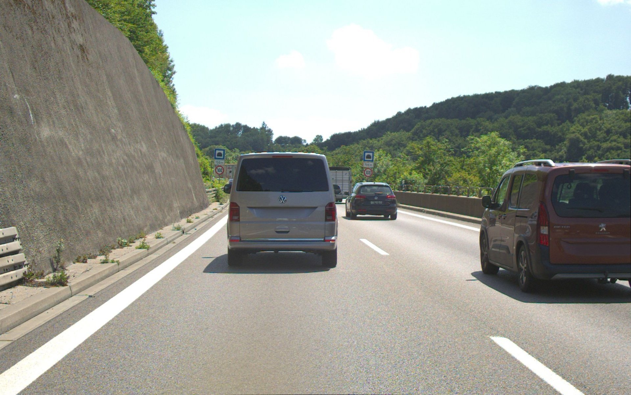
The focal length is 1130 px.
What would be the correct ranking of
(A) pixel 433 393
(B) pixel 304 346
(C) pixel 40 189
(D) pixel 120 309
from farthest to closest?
1. (C) pixel 40 189
2. (D) pixel 120 309
3. (B) pixel 304 346
4. (A) pixel 433 393

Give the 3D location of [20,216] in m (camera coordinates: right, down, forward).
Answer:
(-3.88, 0.31, 14.91)

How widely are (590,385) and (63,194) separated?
1127cm

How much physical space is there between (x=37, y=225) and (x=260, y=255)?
4033mm

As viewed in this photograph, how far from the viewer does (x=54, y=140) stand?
18401 millimetres

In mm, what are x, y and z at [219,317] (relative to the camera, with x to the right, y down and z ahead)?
(-1032, 1344, 12306)

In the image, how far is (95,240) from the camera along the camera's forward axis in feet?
63.7

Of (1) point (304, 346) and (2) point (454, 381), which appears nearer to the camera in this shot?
(2) point (454, 381)

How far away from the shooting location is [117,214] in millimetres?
22486

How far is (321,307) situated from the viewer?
1344 centimetres

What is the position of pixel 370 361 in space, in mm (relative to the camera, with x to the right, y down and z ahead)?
(484, 1407, 9482)

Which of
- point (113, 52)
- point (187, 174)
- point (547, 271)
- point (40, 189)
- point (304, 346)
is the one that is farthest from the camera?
point (187, 174)

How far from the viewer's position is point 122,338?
1074cm

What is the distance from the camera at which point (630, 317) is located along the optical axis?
13.2 meters

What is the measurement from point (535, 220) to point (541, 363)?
5.92m

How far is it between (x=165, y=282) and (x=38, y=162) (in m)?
2.66

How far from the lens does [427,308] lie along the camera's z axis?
13.6 m

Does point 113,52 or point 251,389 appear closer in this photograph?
point 251,389

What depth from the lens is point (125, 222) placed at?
23.1 meters

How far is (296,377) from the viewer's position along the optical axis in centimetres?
877

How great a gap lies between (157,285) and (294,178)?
3.27 m

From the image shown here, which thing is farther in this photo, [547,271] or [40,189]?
[40,189]

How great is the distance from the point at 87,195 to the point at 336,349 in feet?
34.7
